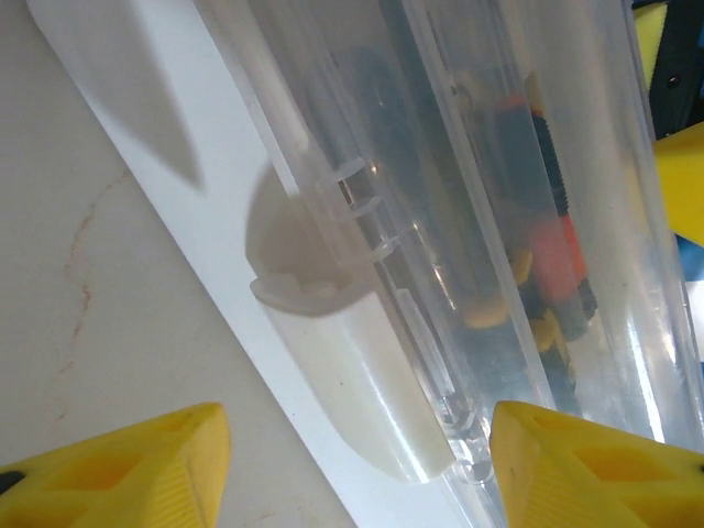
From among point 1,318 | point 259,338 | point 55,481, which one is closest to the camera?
point 55,481

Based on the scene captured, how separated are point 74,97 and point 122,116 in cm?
1.3

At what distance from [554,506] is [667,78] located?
20.4 cm

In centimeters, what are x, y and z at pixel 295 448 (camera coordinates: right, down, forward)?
(-2.2, 7.2, 16.7)

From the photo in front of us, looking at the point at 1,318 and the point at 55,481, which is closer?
the point at 55,481

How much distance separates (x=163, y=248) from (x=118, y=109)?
0.043m

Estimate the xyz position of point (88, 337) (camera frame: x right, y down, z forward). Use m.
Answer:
(-0.071, 0.020, 0.116)

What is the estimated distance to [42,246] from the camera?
0.111 meters

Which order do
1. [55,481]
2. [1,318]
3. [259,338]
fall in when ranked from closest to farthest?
1. [55,481]
2. [1,318]
3. [259,338]

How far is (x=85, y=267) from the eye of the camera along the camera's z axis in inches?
4.63

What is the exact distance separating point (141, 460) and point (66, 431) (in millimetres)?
57

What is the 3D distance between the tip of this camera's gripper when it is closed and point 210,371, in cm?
7.0

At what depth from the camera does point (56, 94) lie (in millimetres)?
118

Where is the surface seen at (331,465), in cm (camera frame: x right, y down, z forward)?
(-0.9, 8.3, 17.7)

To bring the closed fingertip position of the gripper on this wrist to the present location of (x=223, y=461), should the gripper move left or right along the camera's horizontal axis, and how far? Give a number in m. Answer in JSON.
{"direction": "left", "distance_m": 0.029}

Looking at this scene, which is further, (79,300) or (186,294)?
(186,294)

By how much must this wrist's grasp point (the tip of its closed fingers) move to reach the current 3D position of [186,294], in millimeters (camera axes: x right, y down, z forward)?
(-56, -25, 47)

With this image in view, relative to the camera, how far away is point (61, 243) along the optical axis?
114mm

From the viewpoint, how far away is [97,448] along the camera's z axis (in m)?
0.071

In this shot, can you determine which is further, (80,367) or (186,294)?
(186,294)

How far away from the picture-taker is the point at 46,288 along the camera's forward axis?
0.110 m

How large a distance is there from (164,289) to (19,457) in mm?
54

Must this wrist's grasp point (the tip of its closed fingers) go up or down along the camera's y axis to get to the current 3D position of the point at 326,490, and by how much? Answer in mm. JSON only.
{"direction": "down", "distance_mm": 58}

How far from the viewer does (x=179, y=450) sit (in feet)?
0.231

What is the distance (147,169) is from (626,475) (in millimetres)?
139

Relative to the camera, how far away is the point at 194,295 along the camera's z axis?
143mm

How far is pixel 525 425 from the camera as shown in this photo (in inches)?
3.04
